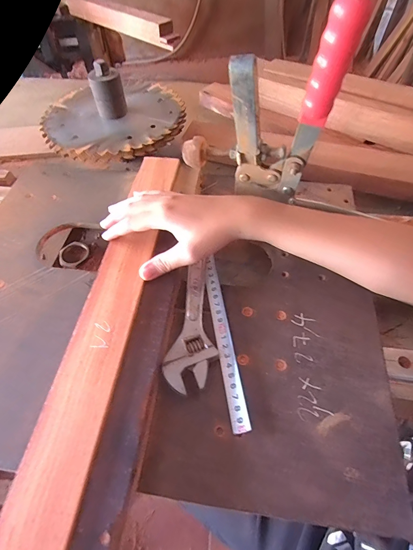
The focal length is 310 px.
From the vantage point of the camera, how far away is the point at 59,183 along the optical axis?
1.574 feet

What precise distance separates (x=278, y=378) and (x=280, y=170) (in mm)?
215

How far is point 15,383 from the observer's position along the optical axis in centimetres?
30.8

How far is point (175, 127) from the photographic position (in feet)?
1.663

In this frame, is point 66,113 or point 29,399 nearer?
point 29,399

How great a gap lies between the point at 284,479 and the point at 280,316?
0.147m

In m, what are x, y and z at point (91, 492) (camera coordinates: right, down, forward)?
(-0.085, 0.162, 0.232)

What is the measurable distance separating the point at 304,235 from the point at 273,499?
23.7 cm

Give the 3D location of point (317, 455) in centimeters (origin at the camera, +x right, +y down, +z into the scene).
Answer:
(9.3, 15.1, 26.2)

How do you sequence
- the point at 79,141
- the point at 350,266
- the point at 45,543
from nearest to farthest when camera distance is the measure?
the point at 45,543 → the point at 350,266 → the point at 79,141

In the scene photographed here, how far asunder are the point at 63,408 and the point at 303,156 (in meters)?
0.320

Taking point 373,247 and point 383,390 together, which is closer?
point 383,390

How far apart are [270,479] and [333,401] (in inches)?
3.43

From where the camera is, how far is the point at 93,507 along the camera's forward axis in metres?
0.227

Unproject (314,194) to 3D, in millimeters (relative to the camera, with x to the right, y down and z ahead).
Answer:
(152, -113, 442)

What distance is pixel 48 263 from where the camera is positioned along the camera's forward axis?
0.456 m

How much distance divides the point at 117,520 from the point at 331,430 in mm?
183

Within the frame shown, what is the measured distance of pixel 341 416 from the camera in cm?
27.8

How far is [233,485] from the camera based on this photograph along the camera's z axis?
0.822ft

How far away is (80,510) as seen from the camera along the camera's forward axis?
224mm

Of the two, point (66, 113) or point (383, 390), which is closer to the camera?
point (383, 390)

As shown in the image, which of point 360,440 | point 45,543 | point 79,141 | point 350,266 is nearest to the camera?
point 45,543

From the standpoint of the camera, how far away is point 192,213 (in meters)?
0.328
